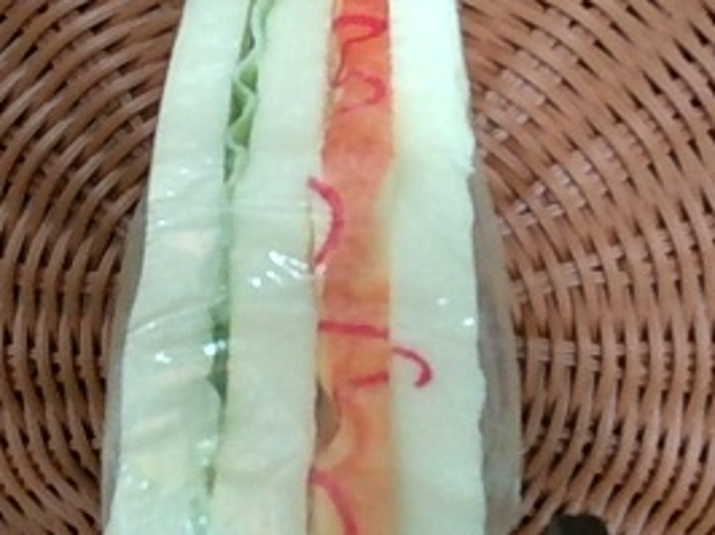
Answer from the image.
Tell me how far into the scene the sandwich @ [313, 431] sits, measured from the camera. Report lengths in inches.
5.3
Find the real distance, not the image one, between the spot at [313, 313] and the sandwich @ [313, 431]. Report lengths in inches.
0.7
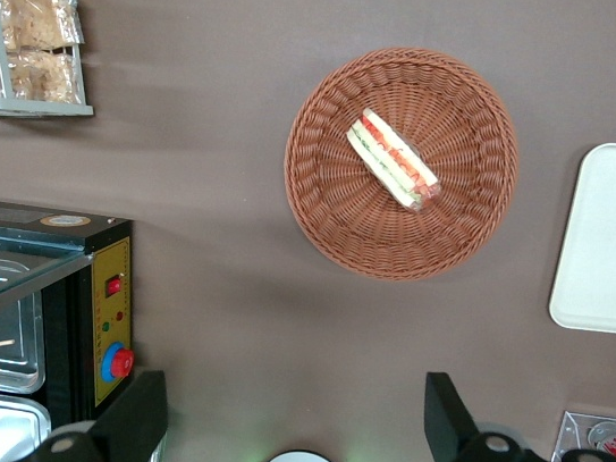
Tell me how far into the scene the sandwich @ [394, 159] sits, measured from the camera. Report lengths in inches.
20.1
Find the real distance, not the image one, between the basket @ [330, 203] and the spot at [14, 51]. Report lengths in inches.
17.9
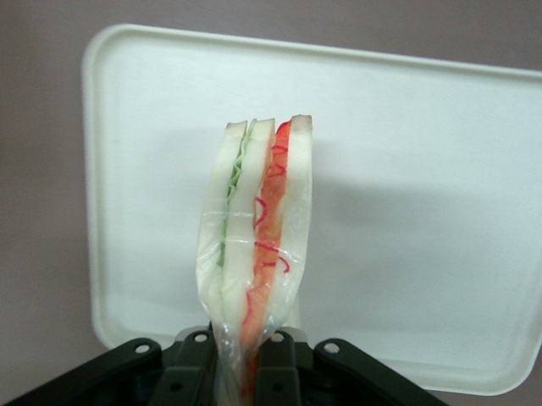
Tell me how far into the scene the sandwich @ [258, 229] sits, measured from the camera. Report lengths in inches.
5.2
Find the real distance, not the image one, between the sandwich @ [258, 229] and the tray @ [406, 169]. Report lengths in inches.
6.4
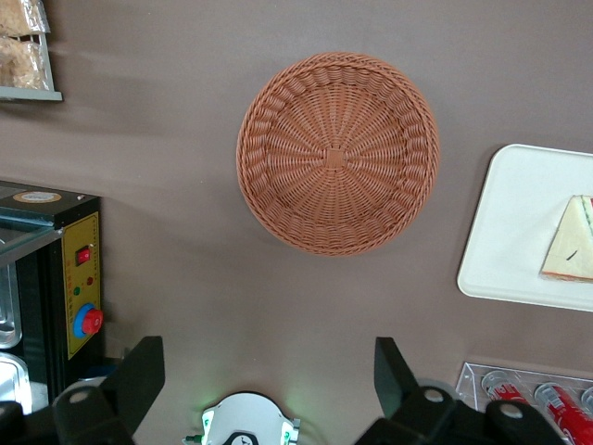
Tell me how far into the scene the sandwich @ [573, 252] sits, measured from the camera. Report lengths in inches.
22.2
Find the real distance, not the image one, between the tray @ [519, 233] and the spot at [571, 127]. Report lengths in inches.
7.0
